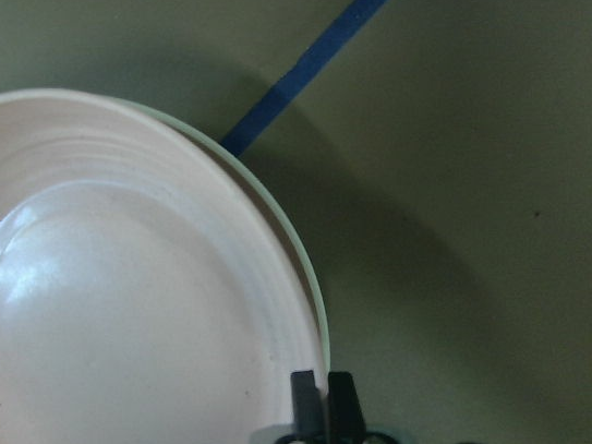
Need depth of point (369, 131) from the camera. About 0.206 m.
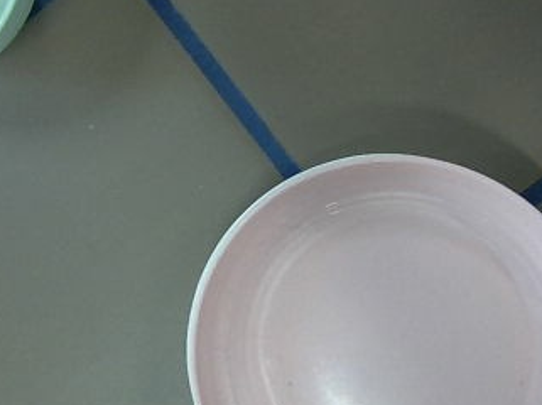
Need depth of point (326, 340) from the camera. About 0.406 m.
